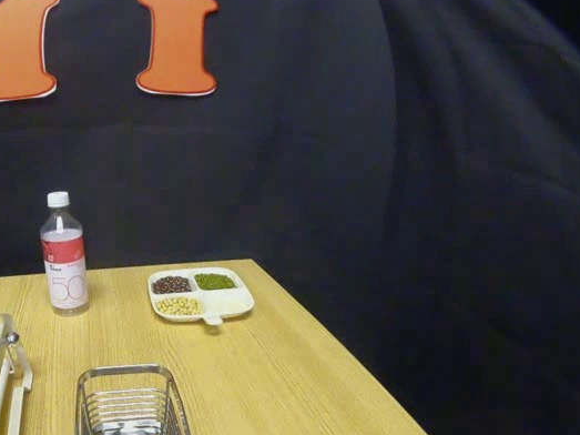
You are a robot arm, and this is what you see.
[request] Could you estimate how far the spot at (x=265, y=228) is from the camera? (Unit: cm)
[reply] 80.4 cm, roughly.
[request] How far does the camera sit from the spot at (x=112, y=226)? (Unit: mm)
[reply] About 641 mm.
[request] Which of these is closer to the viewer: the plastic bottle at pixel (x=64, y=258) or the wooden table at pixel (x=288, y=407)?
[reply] The wooden table is closer.
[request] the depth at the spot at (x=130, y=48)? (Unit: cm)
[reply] The spot at (x=130, y=48) sits about 58.2 cm away.
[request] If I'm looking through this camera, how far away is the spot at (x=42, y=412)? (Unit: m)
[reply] 0.227 m, roughly.
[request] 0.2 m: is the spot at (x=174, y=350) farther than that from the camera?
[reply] yes
